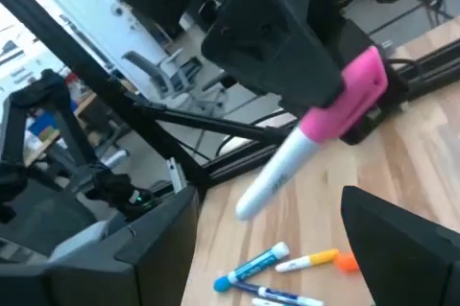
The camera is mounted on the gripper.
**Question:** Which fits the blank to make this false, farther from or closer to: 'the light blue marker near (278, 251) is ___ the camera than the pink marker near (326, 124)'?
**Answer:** closer to

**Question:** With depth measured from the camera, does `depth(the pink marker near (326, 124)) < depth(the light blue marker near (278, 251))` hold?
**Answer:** yes

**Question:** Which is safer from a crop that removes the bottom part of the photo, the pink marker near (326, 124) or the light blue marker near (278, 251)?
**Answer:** the pink marker

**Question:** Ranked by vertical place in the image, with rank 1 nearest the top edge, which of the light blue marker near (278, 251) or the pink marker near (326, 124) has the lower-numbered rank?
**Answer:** the pink marker

